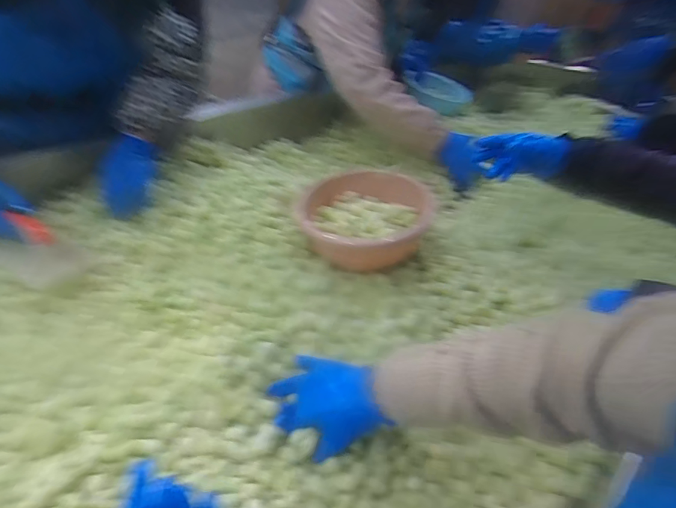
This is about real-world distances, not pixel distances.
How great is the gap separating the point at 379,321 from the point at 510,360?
254 millimetres

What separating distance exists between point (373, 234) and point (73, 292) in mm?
522

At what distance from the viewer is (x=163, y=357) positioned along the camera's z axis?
0.602 metres

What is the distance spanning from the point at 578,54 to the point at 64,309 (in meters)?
1.658

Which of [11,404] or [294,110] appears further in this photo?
[294,110]

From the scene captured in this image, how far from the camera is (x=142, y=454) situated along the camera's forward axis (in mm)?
469

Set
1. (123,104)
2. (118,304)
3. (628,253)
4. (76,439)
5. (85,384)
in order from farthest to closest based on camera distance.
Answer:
(628,253)
(123,104)
(118,304)
(85,384)
(76,439)

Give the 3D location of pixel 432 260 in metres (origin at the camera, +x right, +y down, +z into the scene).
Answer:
(0.170, 0.012, 0.751)

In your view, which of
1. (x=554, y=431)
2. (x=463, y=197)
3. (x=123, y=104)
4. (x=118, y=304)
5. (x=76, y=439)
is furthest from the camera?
(x=463, y=197)

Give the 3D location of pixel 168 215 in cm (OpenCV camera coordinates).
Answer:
(-30.6, -7.0, 74.8)

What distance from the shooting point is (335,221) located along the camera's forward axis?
2.513 feet

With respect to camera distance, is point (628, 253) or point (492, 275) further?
point (628, 253)

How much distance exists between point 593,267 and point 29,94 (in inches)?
43.18

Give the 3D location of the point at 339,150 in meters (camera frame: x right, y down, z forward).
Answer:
(0.004, -0.287, 1.156)

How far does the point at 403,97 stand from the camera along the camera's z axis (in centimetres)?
103.4

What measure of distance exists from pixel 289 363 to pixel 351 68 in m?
0.704

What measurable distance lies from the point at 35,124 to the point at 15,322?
357 mm

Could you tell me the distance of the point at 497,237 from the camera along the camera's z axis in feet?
2.922

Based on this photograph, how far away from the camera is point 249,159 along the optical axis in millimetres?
1003

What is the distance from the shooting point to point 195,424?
1.661 ft

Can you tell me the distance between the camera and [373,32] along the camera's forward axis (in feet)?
3.178

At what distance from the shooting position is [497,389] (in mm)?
386

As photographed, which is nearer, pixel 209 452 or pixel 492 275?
pixel 209 452
